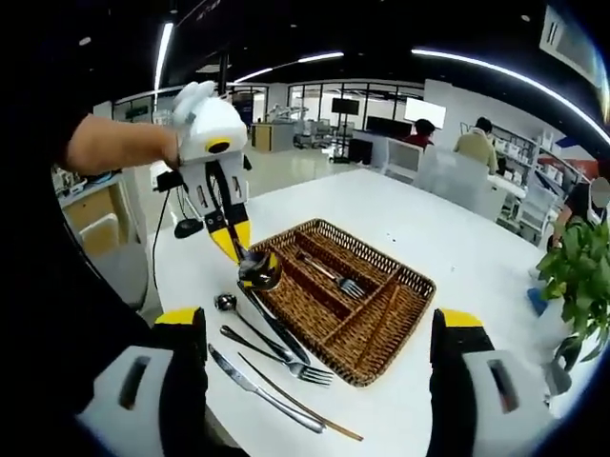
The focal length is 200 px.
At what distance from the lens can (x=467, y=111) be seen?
3.472 metres

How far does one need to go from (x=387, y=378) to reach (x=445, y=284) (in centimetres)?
28.9

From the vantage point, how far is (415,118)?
2469mm

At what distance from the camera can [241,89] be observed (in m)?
5.552

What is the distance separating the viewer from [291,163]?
4.383 m

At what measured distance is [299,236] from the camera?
0.491 meters

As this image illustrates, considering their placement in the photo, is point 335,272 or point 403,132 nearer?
point 335,272

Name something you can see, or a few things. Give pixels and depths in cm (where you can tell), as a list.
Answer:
- wicker tray (419,280): 36.9 cm
- thin brown stick (306,408)
- small spoon (226,303): 32.9 cm
- knife (262,394)
- fork (281,357): 26.2 cm

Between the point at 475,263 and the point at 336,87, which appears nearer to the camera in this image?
the point at 475,263

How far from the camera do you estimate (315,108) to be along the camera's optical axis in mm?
5756

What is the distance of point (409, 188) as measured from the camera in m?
0.990

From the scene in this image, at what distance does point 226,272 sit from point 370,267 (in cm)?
33.3

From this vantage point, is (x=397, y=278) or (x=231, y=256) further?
(x=397, y=278)

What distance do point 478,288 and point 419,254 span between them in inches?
8.19

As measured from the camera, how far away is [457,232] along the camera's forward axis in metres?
0.623

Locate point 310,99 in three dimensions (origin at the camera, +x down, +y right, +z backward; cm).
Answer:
(-396.8, -21.0, -568.0)

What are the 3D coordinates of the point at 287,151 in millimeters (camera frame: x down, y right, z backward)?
(-1958, -824, -5383)

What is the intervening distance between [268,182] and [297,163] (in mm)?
1339
